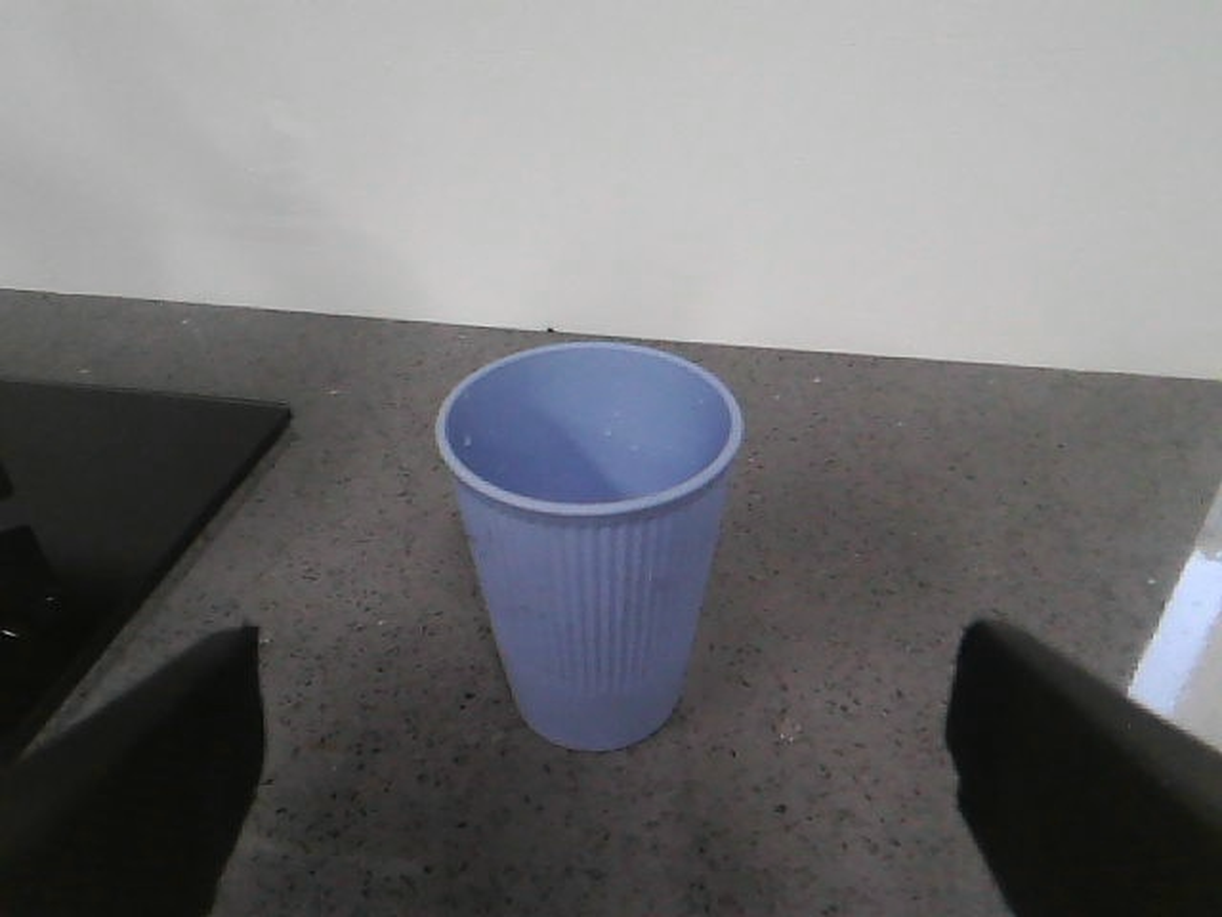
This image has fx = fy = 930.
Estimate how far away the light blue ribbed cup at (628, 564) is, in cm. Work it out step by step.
Actual span ~ 11.6 cm
Opposite edges: (564, 344), (671, 708)
Span in pixels = sqrt((671 - 564)**2 + (708 - 344)**2) = 379 px
Depth = focal length * actual span / span in pixels = 930 * 11.6 / 379 = 28.5 cm
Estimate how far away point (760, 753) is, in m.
0.29
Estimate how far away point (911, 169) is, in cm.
42.9
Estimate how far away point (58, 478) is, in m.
0.40
